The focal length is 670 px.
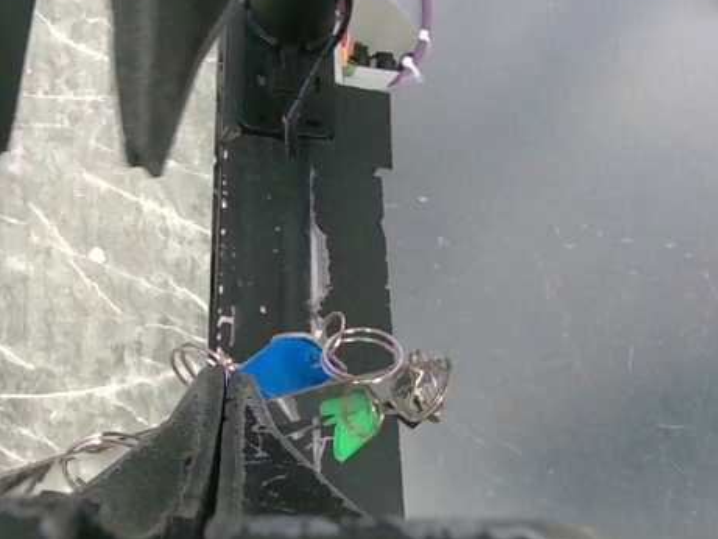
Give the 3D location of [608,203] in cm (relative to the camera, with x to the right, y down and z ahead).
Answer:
(18.7, -5.0, 55.0)

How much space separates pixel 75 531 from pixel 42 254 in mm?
405

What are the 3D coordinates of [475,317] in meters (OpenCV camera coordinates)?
(0.077, 0.033, 0.474)

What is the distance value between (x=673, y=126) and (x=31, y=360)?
20.97 inches

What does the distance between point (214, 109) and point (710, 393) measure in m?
0.407

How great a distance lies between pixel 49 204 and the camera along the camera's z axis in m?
0.410

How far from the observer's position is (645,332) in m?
0.515

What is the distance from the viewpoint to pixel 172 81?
0.132 m

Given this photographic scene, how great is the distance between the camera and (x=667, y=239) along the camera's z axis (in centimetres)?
55.5

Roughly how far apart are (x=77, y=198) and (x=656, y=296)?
16.50 inches

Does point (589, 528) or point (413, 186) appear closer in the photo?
point (589, 528)

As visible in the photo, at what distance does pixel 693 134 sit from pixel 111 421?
0.519 metres

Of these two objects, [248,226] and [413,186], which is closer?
[248,226]

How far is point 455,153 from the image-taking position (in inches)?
20.48

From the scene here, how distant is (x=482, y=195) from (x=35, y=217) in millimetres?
313

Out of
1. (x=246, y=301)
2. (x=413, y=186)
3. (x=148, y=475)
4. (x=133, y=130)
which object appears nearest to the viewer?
(x=148, y=475)

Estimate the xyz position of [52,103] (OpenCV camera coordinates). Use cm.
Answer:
(-20.8, -11.3, 43.6)

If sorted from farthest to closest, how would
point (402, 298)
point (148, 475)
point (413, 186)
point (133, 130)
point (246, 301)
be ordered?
point (413, 186), point (402, 298), point (246, 301), point (133, 130), point (148, 475)

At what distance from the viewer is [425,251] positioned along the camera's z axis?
480 mm

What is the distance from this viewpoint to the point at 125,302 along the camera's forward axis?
15.86 inches

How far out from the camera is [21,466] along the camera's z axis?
34.9cm

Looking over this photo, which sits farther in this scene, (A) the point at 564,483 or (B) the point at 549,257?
(B) the point at 549,257

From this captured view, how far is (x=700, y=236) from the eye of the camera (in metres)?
0.566
